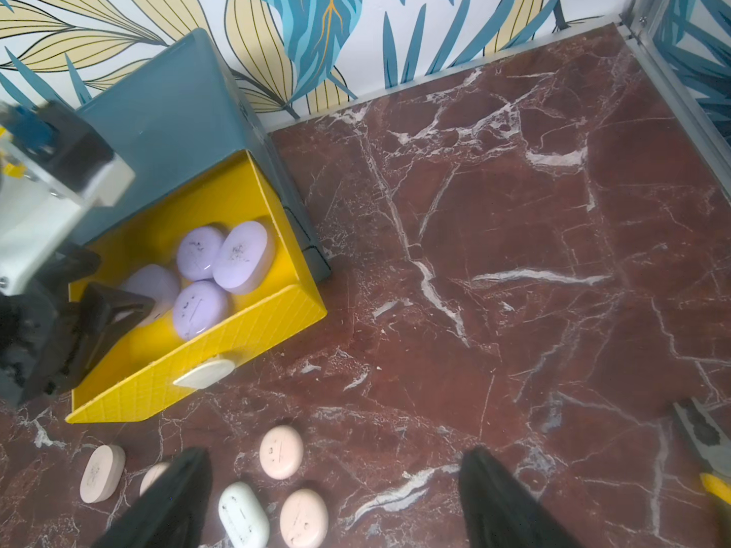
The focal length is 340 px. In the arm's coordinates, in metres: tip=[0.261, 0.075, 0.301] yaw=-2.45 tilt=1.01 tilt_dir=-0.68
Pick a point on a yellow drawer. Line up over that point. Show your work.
Yellow drawer: at (125, 391)
Spot straight below the gripper: (424, 472)
Gap right in the image ≈ -0.178 m
Gap up in the image ≈ 0.044 m
Image right, in the arm's axes = (cos(yaw), sin(yaw)) = (cos(-2.45), sin(-2.45)) = (-0.770, -0.638)
Image up, in the arm's axes = (-sin(yaw), cos(yaw)) = (0.638, -0.770)
Move = gap right · image right + gap up · image up = -0.178 · (-0.770, -0.638) + 0.044 · (0.638, -0.770) = (0.165, 0.080) m
New position = tip + move = (0.261, 0.075) + (0.165, 0.080) = (0.426, 0.155) m
Distance to move = √(0.165² + 0.080²) = 0.183 m
Lined up before the move (within 0.02 m)? 0.183 ≥ 0.02, so no
